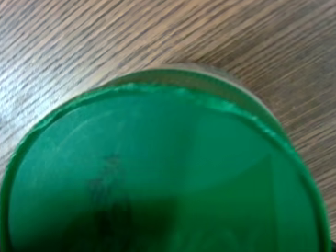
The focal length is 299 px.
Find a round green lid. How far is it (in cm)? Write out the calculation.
Position in the image: (160, 187)
Edges: (1, 185), (316, 185)
Span in the image = 316 - 1 = 315 px
Actual span ~ 7.0 cm
Depth = focal length * actual span / span in the image = 299 * 7.0 / 315 = 6.6 cm
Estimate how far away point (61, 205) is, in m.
0.068
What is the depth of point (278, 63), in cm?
12.3
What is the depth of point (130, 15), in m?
0.126
